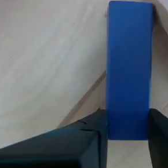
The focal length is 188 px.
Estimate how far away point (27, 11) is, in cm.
11.0
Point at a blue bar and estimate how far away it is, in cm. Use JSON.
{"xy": [128, 68], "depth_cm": 9.7}
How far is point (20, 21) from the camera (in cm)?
11.0
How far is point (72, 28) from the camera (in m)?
0.111
